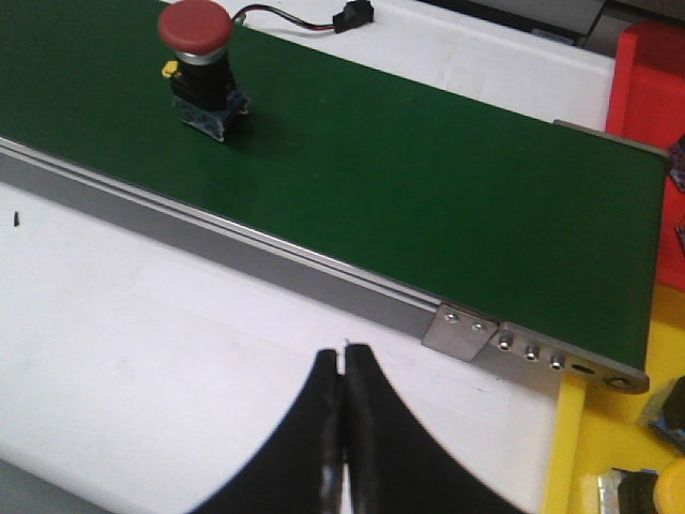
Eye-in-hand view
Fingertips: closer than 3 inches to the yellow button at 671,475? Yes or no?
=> no
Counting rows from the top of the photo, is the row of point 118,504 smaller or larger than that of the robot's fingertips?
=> larger
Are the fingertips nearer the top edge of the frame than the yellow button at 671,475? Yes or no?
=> yes
